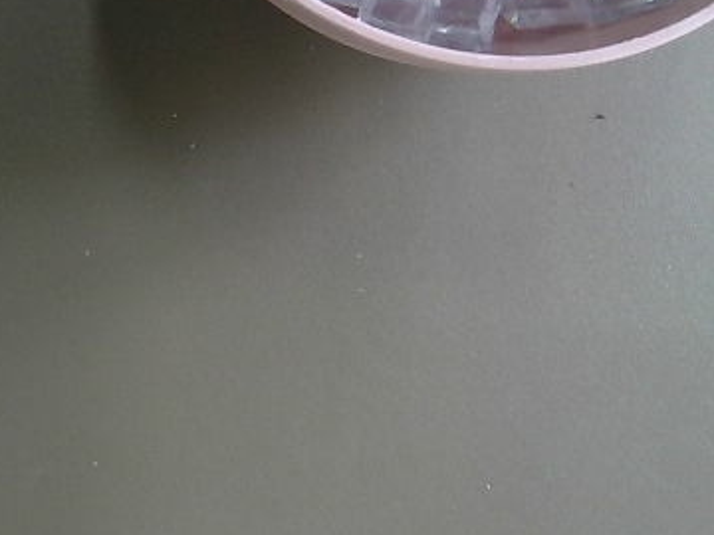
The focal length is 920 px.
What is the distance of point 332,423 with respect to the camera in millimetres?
311

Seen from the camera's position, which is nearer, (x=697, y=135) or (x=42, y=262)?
(x=42, y=262)

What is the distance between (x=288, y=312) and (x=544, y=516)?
0.113 m

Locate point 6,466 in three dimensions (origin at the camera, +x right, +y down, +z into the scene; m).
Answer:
(-0.113, 0.064, 0.290)

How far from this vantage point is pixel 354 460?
1.027ft

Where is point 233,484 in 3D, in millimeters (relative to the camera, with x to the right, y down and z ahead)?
(-41, 72, 305)

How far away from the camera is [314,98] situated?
1.010ft

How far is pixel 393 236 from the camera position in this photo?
1.032ft

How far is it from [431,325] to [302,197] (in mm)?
62

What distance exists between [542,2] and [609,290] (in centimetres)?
11.2

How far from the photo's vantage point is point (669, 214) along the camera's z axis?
0.334 meters

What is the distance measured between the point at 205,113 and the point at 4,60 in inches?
2.65

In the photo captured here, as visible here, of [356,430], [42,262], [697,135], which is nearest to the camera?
[42,262]

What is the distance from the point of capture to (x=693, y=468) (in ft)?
1.107

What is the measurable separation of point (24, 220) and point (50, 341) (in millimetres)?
40

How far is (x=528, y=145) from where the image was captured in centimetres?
32.4

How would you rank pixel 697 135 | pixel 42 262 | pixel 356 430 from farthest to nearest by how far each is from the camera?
pixel 697 135 → pixel 356 430 → pixel 42 262

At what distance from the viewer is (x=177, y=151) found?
0.299m

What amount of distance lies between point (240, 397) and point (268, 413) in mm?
11

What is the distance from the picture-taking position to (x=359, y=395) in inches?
12.32

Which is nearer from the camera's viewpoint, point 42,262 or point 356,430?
point 42,262

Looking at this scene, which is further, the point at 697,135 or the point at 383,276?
the point at 697,135

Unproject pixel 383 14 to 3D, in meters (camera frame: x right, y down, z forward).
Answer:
(0.008, -0.073, 0.263)
